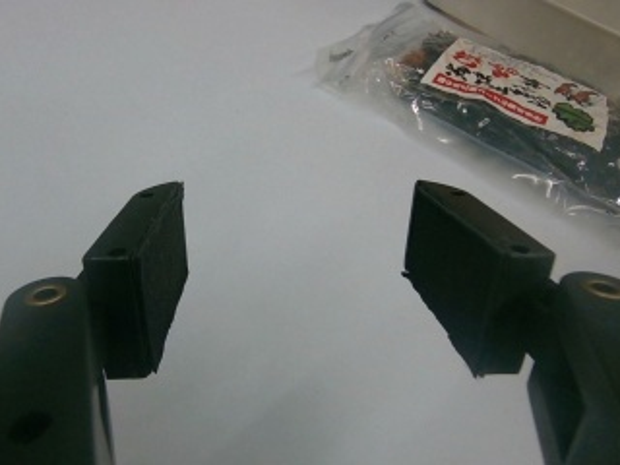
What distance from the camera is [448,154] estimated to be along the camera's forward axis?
0.936 ft

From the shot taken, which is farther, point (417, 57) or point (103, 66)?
point (417, 57)

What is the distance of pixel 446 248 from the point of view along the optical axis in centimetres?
9.5

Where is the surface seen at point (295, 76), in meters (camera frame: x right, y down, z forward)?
(-0.011, -0.112, 0.302)

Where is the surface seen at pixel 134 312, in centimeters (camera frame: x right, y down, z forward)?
(-3.2, 1.5, 7.4)

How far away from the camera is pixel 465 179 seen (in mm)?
273

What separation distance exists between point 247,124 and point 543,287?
204 mm

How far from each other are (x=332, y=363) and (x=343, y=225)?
0.076m

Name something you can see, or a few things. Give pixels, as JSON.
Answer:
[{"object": "clear packet", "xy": [529, 107]}]

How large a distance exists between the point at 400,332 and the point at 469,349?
0.100 meters

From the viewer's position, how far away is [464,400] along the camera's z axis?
17.4 cm

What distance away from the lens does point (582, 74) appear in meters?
0.376

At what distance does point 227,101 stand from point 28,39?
0.136 m

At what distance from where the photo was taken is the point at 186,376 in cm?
14.9

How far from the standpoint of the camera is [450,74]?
1.028 ft

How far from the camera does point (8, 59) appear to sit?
0.236 meters

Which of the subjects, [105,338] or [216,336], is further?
[216,336]

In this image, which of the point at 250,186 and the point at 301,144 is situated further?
the point at 301,144
